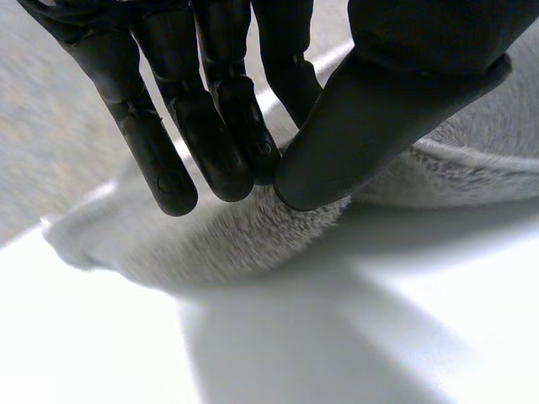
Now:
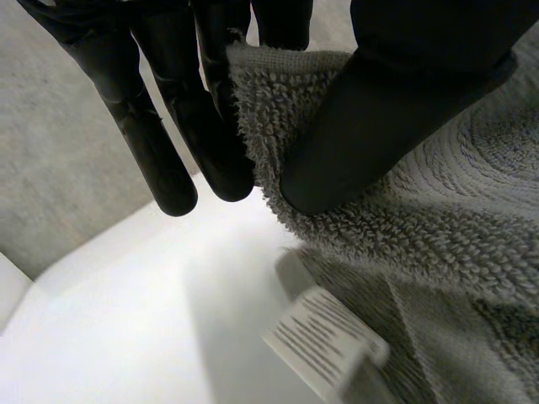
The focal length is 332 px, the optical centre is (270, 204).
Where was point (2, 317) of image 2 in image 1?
out of view
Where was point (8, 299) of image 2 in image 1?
out of view
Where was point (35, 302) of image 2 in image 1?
out of view
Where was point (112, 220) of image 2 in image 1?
[12, 235]
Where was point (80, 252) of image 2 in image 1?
out of view
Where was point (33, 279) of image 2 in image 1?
out of view
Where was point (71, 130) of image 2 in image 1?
out of view
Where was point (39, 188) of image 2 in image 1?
out of view
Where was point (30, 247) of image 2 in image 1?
out of view
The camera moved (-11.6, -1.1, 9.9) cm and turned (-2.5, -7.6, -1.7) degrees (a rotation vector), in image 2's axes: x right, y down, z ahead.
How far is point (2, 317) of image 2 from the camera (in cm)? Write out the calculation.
In image 1: out of view, so can't triangulate
Depth: about 39.8 cm
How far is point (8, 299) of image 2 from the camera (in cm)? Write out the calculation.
In image 1: out of view, so can't triangulate
Depth: about 42.6 cm
